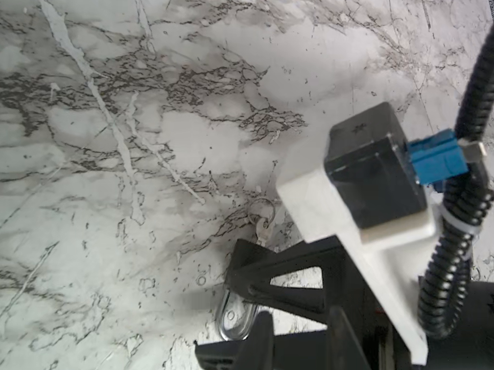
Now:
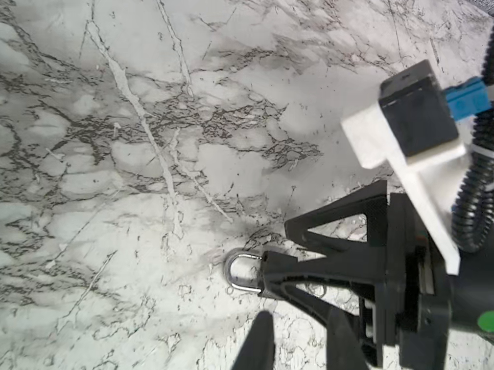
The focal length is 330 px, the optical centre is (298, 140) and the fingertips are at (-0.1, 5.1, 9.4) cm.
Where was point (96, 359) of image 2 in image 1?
out of view
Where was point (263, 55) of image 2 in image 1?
[240, 8]
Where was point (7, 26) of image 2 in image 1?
out of view
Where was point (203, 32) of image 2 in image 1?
out of view
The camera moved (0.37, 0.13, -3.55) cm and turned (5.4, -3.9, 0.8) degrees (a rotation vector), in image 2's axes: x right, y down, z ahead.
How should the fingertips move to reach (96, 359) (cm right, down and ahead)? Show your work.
In image 1: out of view, so can't triangulate
Depth by eye ≈ 18.8 cm
Right of the camera ≈ -11.6 cm
Down from the camera ≈ 11.7 cm
From the fingertips = (right, down, depth) − fingertips = (-11.6, 11.7, 18.8) − (-0.1, 5.1, 9.4) = (-11.5, 6.6, 9.4) cm
If I closed now, would that point be between the fingertips? no
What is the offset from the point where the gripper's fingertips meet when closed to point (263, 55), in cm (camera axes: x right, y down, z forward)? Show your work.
In image 1: (240, 8)
Lens distortion: small, but non-square pixels can throw off triangulation
Depth by eye ≈ 32.0 cm
Right of the camera ≈ -3.4 cm
Down from the camera ≈ -7.8 cm
From the fingertips = (right, down, depth) − fingertips = (-3.4, -7.8, 32.0) − (-0.1, 5.1, 9.4) = (-3.3, -12.9, 22.6) cm
If I closed now, would that point be between the fingertips? no
